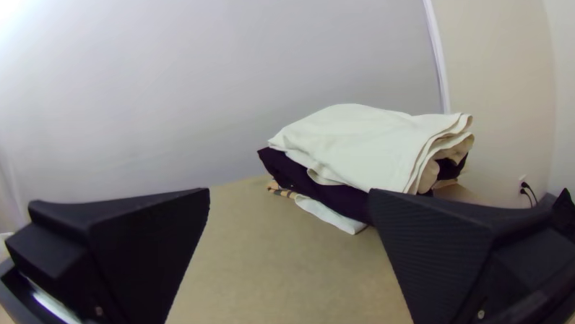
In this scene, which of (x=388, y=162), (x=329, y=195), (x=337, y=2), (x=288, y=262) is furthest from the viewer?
(x=337, y=2)

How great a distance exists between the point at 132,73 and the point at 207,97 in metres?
0.24

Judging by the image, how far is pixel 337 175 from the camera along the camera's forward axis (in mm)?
311

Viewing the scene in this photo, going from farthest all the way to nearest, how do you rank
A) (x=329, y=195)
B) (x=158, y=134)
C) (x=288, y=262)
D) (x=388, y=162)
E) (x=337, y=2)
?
(x=158, y=134)
(x=337, y=2)
(x=329, y=195)
(x=288, y=262)
(x=388, y=162)

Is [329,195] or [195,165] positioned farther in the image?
[195,165]

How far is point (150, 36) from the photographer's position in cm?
52.5

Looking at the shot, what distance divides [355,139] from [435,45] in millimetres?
542

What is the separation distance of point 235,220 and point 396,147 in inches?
11.13

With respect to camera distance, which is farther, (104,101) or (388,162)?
(104,101)

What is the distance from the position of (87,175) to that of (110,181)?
110mm

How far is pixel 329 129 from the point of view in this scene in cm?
38.8

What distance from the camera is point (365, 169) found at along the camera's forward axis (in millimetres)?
269

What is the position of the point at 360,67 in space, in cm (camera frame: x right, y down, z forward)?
(19.5, -24.6, 60.3)

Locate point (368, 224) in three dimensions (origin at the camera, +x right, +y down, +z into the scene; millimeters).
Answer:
(98, 78, 286)

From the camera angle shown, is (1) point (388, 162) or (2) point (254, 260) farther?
(2) point (254, 260)

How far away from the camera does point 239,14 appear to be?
0.53 m

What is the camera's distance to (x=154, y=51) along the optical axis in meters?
0.54

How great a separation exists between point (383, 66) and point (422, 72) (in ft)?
0.46

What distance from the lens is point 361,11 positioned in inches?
21.73

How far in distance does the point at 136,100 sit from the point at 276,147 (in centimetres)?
44.0

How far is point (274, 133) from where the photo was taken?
63.9cm

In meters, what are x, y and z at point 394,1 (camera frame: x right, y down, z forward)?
(0.306, -0.444, 0.546)

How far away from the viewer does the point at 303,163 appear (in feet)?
1.27
